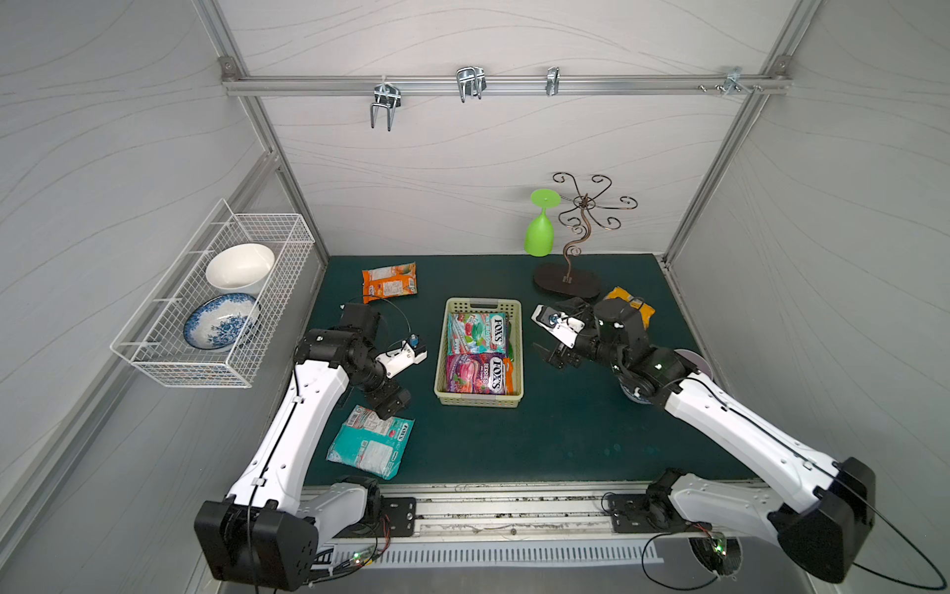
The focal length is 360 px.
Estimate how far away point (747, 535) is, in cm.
52.8
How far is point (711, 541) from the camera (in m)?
0.732
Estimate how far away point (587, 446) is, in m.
0.847
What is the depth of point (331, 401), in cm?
49.0
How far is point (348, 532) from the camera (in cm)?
72.7
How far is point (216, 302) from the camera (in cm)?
65.3
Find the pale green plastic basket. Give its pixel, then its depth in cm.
(480, 351), 94.1 cm
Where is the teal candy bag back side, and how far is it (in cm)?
(373, 441), 83.1 cm
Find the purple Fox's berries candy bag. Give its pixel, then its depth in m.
(479, 373), 0.907 m
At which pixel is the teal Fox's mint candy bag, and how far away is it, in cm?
(469, 333), 96.9 cm
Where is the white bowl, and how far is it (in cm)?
(236, 268), 72.3 cm
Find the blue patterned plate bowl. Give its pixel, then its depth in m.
(220, 321), 0.664 m
